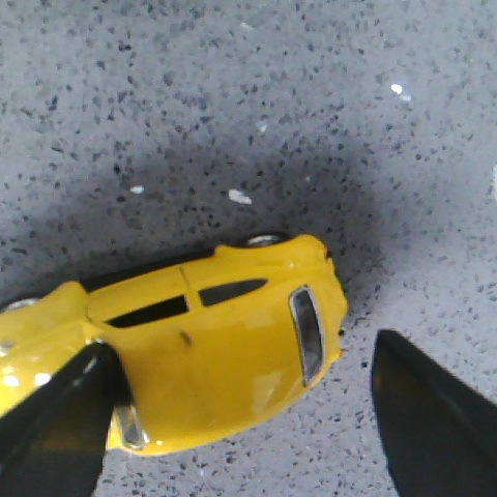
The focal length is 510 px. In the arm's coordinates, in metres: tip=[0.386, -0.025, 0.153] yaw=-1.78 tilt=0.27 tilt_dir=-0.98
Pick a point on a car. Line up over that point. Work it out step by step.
Car: pixel (225, 333)
Going straight down, the gripper lands at: (250, 376)
Gap right in the picture ≈ -0.005 m
Gap up in the picture ≈ 0.009 m
Picture right, in the arm's axes = (cos(yaw), sin(yaw)) = (cos(-1.78), sin(-1.78)) = (-0.208, -0.978)
Picture up, in the arm's axes = (-sin(yaw), cos(yaw)) = (0.978, -0.208)
Move = gap right × picture right + gap up × picture up = -0.005 × (-0.208, -0.978) + 0.009 × (0.978, -0.208) = (0.010, 0.003) m
Target = tip + move = (0.386, -0.025) + (0.010, 0.003) = (0.396, -0.022) m
Distance to move = √(0.010² + 0.003²) = 0.010 m
Already lined up (within 0.02 m)? 0.010 < 0.02, so yes
